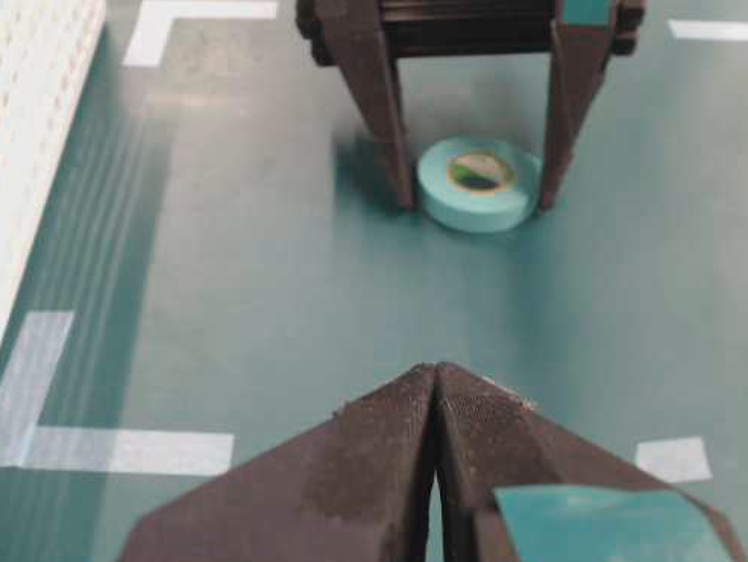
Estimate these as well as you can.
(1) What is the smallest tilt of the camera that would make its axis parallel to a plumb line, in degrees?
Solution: 45
